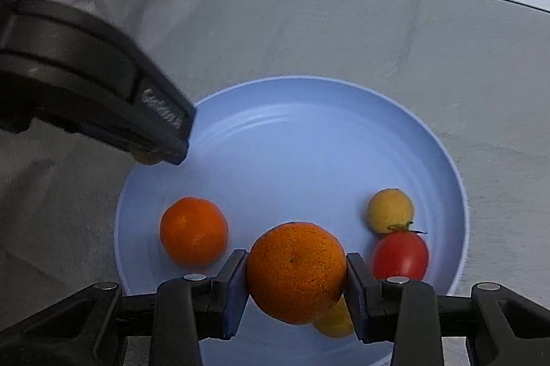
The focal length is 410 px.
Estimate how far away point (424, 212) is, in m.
0.223
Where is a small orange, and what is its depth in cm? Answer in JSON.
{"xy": [192, 233], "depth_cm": 20.7}
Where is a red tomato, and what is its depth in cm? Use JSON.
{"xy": [400, 253], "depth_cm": 19.5}
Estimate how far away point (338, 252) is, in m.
0.125
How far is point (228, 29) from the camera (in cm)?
36.2
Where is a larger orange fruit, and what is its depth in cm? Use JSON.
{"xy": [296, 266], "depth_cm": 11.7}
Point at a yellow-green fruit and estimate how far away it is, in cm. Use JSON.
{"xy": [391, 209], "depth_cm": 21.3}
